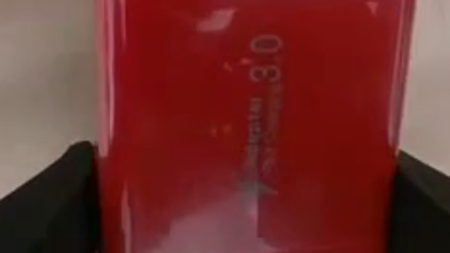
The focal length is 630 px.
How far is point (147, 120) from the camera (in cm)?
8.3
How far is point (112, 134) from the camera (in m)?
0.08
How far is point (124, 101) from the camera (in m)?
0.08
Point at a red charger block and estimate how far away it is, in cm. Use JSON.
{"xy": [252, 126], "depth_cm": 8.5}
